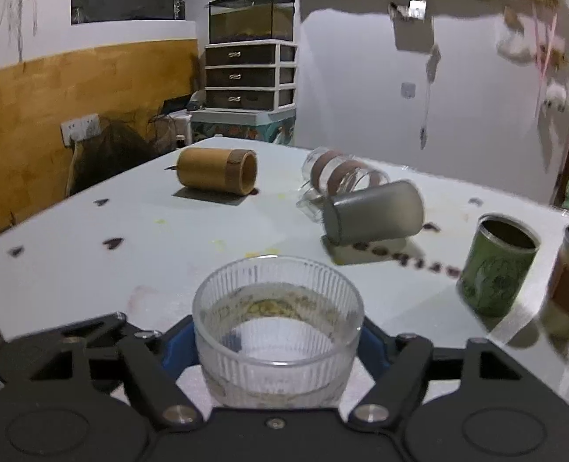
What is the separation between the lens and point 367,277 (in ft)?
1.123

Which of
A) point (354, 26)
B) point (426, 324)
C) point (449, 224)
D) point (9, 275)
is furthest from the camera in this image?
point (354, 26)

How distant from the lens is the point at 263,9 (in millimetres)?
1023

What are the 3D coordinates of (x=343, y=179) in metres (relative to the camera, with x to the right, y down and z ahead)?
(0.079, -0.069, 0.431)

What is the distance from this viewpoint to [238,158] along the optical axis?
1.576ft

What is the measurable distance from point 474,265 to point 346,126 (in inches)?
43.01

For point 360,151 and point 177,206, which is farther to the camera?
point 360,151

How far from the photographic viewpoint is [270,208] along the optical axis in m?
0.481

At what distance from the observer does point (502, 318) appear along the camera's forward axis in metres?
0.275

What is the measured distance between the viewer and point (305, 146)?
1395 millimetres

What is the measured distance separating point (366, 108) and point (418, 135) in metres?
0.228

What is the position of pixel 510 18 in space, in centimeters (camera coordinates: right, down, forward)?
(79.1, -74.8, 74.8)

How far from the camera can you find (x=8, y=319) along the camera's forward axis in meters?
0.253

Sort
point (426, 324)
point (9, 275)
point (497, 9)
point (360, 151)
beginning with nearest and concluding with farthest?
point (426, 324) → point (9, 275) → point (497, 9) → point (360, 151)

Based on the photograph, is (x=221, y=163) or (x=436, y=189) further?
(x=436, y=189)

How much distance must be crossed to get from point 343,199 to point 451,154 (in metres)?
0.971

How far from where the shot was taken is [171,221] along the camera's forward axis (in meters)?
0.445

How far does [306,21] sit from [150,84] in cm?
71.3

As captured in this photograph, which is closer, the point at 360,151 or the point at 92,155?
the point at 92,155

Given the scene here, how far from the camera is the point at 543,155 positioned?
90.6 cm

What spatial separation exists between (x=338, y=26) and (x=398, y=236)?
1072mm

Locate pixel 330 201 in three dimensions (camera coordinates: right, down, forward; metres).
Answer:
(0.053, -0.034, 0.375)

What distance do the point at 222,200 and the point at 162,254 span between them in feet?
0.515
